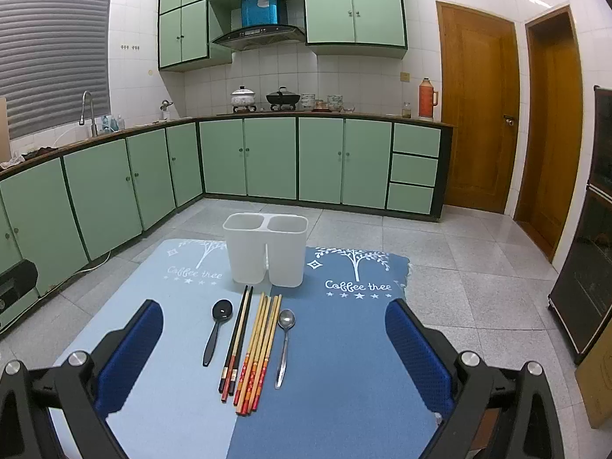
> the white two-compartment holder @ 250,232, width
Roughly is fine.
Approximately 14 cm
> i need the depth for the black spoon @ 223,308
Roughly is fine.
Approximately 45 cm
> Estimate depth: the metal spoon @ 287,320. Roughly is fine.
Approximately 42 cm
> Please tell me the depth of the white two-compartment holder @ 250,232 as seen from the camera. Roughly is fine.
Approximately 47 cm
